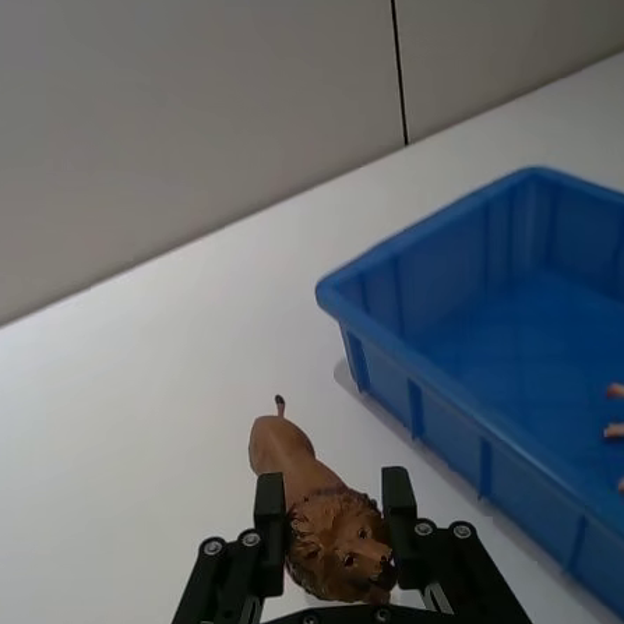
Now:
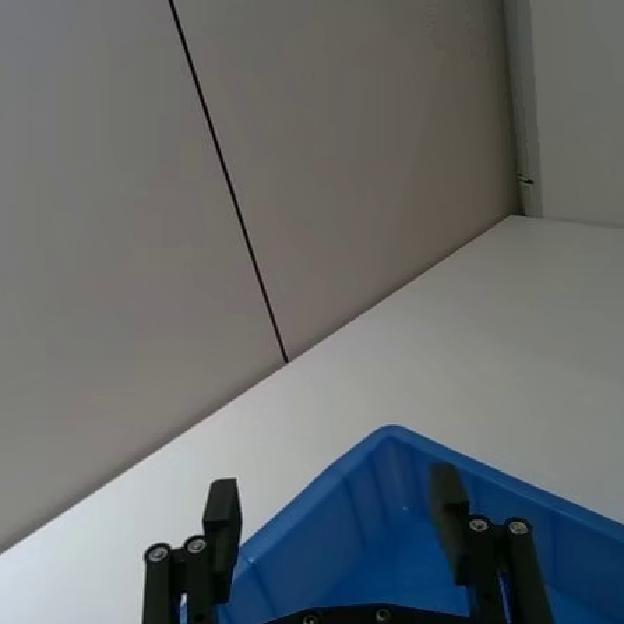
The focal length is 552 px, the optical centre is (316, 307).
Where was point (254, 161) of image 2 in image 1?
out of view
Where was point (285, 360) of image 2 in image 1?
[405, 143]
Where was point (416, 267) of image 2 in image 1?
[554, 71]
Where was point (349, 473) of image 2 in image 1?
[490, 200]
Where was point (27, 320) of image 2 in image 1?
[173, 37]
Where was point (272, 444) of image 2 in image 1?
[391, 207]
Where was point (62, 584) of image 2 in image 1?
[191, 290]
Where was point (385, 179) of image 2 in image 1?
out of view
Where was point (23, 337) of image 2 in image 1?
[168, 55]
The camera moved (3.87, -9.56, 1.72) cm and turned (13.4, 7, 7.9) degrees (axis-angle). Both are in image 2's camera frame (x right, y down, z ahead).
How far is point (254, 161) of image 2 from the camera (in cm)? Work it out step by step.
In image 1: out of view, so can't triangulate
Estimated depth: about 51.7 cm
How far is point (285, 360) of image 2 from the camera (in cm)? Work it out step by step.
In image 1: (405, 143)
Lens distortion: small
Without the rotation = (405, 143) rotated by (-13.4, -7, -7.9) degrees = (321, 272)
Disparity in y = 272 - 360 = -88 px
Pixels from centre = 272 - 307 = -35 px
Depth = (focal length * move down - pixels from centre * move ahead) / disparity = (552 * (-9.56) - (-35) * 1.72) / (-88) = (-5277.12 - (-60.2)) / (-88) = -5216.92 / (-88) = 59.3 cm
